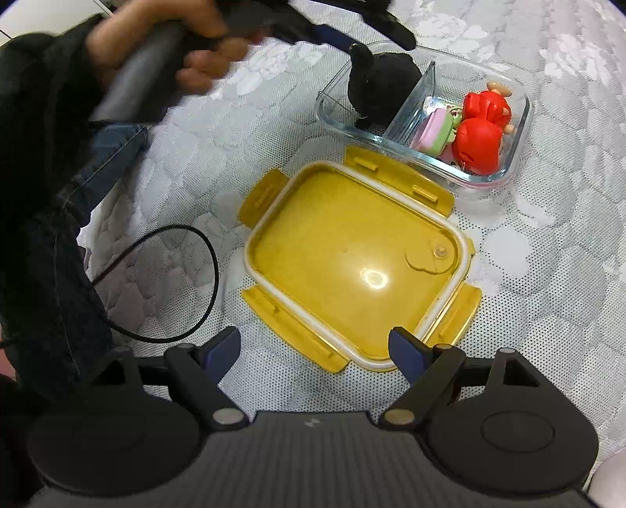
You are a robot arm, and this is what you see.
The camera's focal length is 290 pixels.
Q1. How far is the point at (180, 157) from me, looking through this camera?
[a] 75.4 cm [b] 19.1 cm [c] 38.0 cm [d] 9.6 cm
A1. c

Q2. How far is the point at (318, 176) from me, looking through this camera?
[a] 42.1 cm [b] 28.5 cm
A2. b

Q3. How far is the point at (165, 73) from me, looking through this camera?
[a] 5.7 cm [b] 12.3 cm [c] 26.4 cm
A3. b

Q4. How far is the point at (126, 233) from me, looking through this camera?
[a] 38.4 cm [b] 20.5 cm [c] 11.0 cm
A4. a

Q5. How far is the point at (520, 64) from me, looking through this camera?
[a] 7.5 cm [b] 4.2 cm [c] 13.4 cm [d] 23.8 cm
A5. d

